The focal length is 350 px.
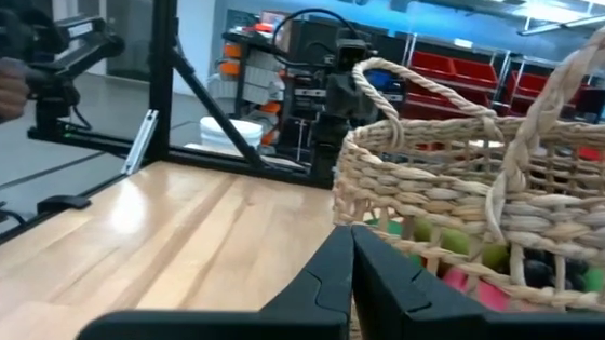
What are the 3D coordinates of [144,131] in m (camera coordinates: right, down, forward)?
(-0.311, -0.076, 0.699)

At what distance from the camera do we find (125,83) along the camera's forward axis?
5056mm

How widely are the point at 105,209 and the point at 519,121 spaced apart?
544 millimetres

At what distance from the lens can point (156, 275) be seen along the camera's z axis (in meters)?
0.384

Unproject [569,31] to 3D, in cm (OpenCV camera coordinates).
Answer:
(350.2, -181.1, 446.0)

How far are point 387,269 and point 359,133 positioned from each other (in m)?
0.280

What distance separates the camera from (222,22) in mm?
4603

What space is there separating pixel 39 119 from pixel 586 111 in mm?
4880

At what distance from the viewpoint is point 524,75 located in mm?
4101

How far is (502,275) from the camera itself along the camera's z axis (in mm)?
184

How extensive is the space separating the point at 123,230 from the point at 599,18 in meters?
5.952

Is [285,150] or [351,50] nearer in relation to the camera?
[351,50]

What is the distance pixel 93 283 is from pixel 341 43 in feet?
1.544

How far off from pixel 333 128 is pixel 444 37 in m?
4.576

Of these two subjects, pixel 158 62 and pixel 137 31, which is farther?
pixel 137 31

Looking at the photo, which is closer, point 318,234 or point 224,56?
point 318,234

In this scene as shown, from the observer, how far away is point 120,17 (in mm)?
4776

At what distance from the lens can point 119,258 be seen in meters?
0.403

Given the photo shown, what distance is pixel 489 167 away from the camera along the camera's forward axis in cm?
41.0

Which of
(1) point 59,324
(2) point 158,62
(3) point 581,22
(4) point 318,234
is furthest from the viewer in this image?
(3) point 581,22

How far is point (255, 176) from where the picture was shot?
75.6 centimetres

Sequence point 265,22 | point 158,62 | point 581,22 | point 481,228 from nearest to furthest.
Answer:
point 481,228, point 158,62, point 265,22, point 581,22

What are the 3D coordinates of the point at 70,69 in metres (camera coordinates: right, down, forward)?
(-0.482, -0.209, 0.745)
